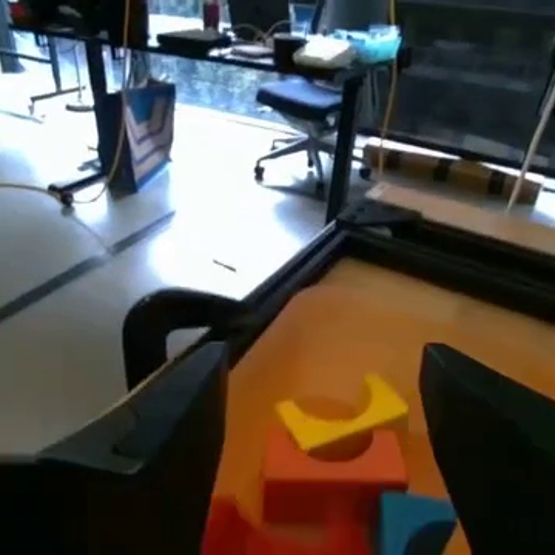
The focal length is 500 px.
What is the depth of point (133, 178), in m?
2.550
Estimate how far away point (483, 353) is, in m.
0.325
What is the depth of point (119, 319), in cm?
168.5
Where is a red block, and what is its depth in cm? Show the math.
Position in the image: (313, 486)
Edge pixels: (262, 474), (406, 474)
Apparent size = 406 - 262 = 144 px
Actual size ~ 6.0 cm
Distance = focal length * actual size / apparent size = 500 * 6.0 / 144 = 20.8 cm
